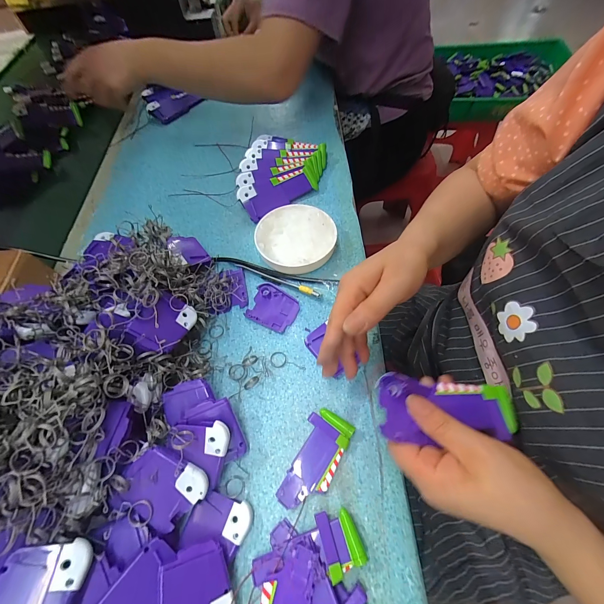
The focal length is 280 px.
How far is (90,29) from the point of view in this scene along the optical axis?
78.7 cm

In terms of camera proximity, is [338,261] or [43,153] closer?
[338,261]

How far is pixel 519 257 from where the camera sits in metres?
0.249

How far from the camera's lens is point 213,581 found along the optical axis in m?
0.218

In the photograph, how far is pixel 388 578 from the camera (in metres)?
0.230

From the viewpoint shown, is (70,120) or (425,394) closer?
(425,394)

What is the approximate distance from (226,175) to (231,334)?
0.938 feet

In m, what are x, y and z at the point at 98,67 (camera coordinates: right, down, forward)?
(-0.371, -0.428, 0.518)

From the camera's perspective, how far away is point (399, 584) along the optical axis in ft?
0.749

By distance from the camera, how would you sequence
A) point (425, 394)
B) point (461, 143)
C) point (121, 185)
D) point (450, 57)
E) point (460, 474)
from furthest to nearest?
1. point (461, 143)
2. point (450, 57)
3. point (121, 185)
4. point (425, 394)
5. point (460, 474)

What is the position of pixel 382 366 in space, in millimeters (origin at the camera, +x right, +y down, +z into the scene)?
(89, 71, 315)

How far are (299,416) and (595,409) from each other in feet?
0.748

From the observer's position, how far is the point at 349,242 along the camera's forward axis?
0.397 m

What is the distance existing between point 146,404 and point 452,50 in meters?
1.455

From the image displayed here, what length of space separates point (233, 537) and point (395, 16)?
793 millimetres

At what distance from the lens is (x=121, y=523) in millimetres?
231

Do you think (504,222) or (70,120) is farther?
(70,120)

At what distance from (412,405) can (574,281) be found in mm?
145

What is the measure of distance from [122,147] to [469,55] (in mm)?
1229

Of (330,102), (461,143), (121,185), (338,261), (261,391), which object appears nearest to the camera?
(261,391)

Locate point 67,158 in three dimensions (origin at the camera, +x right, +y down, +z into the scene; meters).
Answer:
(-0.495, -0.302, 0.599)

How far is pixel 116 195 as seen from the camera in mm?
464

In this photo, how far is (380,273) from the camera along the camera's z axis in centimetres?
24.6
